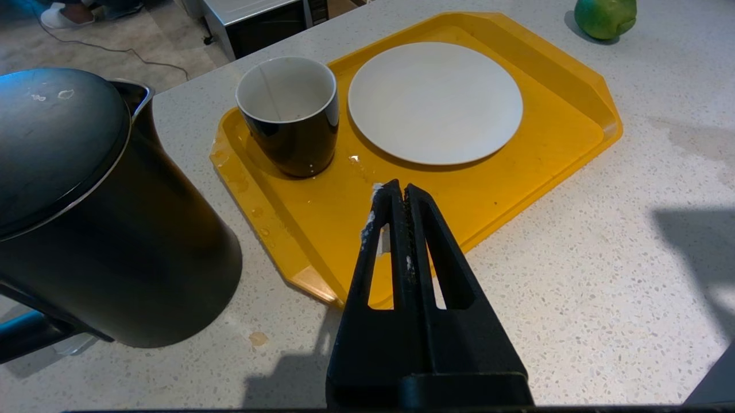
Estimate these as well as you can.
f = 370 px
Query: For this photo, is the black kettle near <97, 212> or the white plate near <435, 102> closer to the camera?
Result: The black kettle is nearer the lens.
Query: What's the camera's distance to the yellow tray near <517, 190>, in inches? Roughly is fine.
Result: The depth is 15 inches.
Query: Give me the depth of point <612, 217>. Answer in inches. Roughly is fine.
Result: I'd say 15 inches.
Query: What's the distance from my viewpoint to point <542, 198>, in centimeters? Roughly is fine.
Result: 39 centimeters.
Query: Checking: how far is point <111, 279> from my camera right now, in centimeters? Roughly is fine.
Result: 23 centimeters.
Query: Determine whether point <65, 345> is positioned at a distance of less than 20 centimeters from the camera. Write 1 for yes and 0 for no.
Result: 0
